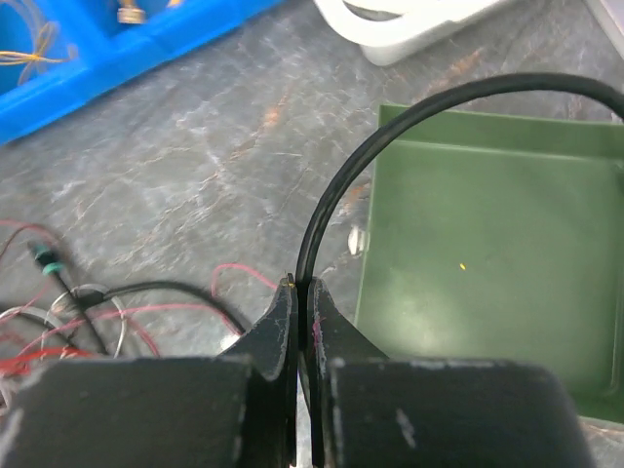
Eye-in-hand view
(1) Say how far pixel (326,112) is from pixel (300,137). Report lengths in metres. Tell me briefly.
Solution: That's roughly 0.030 meters.
(2) Compute the depth of pixel (62,51) in camera coordinates. Report lengths in metres. Tell me briefly.
Solution: 0.359 meters or so.
(3) Estimate depth: pixel (159,265). Report lengths in metres. Tell me briefly.
Solution: Approximately 0.330 meters.
(4) If you measured straight from pixel (159,265) to pixel (483,58) with a ruler, what would you get? Report lengths in metres. Tell me briefly.
Solution: Around 0.323 meters, point to point.
(5) From the camera, how far is pixel (483,58)? Report lengths in metres. Tell me briefly.
Solution: 0.310 meters.
(6) How far does the camera sit from pixel (47,139)? Report lengths in metres. Tell me briefly.
Solution: Looks like 0.359 meters.
